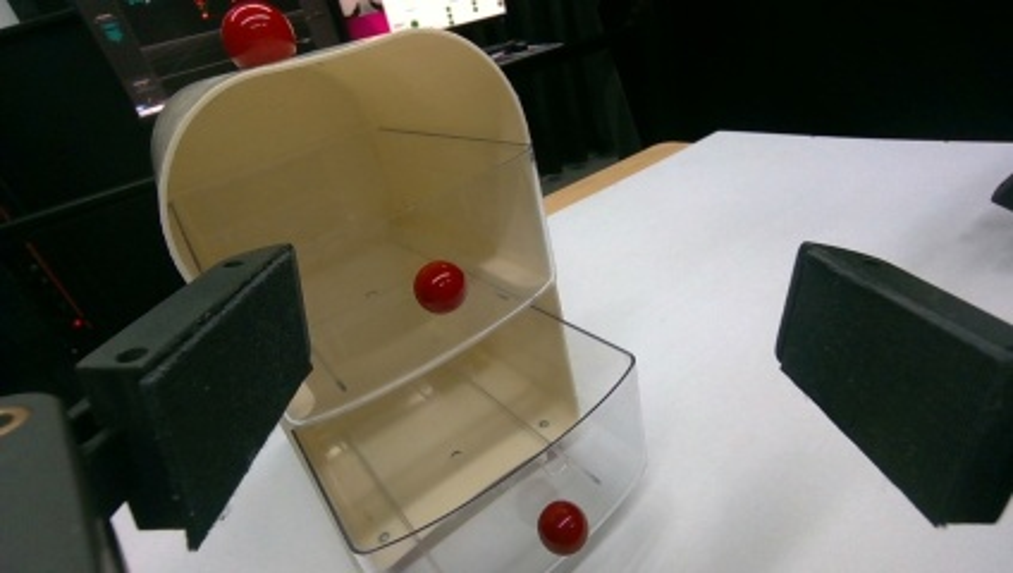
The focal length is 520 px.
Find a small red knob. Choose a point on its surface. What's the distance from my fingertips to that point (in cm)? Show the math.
Where the fingertips would meet: at (552, 295), depth ≈ 11.2 cm
Small red knob: at (560, 519), depth ≈ 17.5 cm
Forward = object depth - fingertip depth = 17.5 - 11.2 = 6.3 cm
Right of the fingertips ≈ 0.8 cm
Down from the fingertips ≈ 7.7 cm
Distance = √(forward² + right² + down²) = √(6.3² + 0.8² + 7.7²) = 10.0 cm
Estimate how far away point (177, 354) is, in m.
0.061
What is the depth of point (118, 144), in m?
1.613
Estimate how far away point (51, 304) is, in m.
1.707
